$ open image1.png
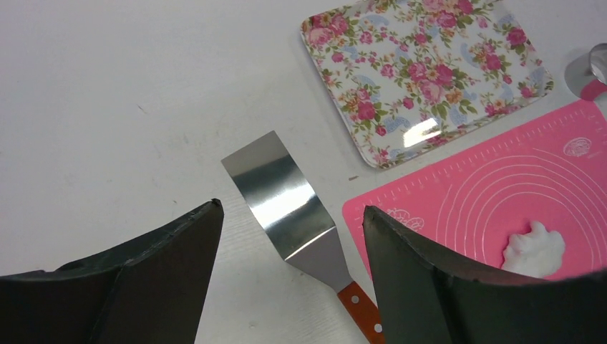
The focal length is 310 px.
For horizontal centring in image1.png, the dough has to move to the left.
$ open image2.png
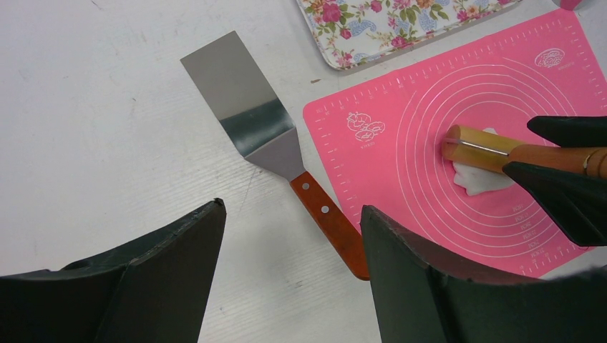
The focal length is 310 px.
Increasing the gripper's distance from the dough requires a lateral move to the left.
